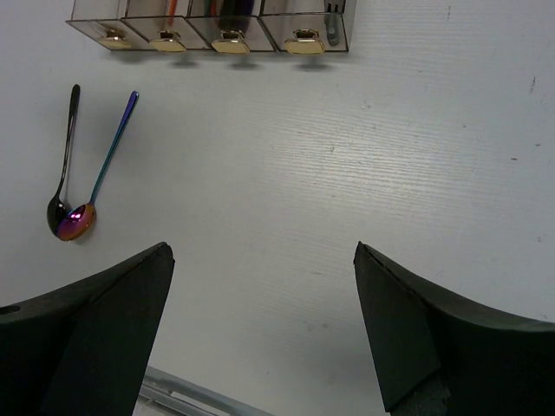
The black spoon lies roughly 41.2 cm from the fingertips.
